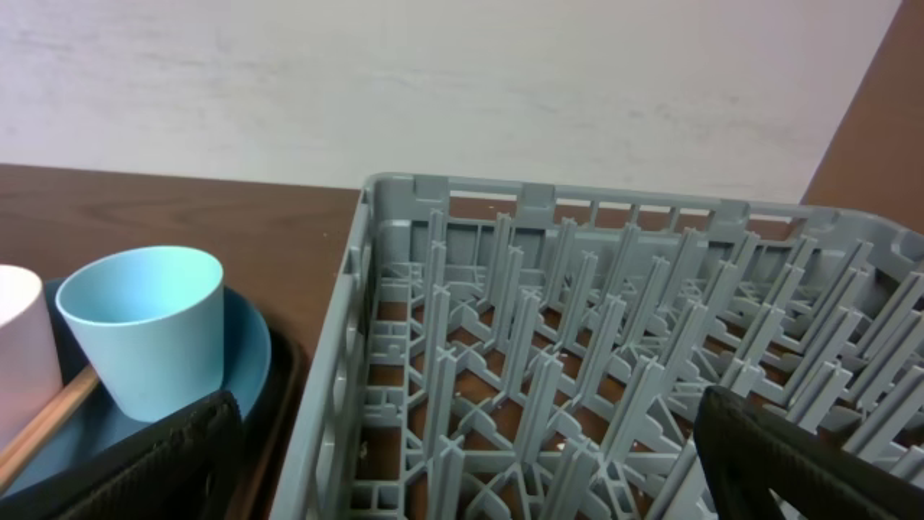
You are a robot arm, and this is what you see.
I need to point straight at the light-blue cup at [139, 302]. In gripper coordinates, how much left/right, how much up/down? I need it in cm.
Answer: You'd move 19.2 centimeters to the left and 6.8 centimeters down.
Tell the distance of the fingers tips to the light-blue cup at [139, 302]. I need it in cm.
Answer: Approximately 26.4 centimeters.
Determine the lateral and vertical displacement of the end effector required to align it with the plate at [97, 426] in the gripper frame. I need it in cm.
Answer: In the gripper frame, pointing the fingers straight at the plate at [97, 426] calls for a shift of 20.6 centimeters to the left and 12.6 centimeters down.
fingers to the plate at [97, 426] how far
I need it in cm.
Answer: That's about 27.3 centimeters.
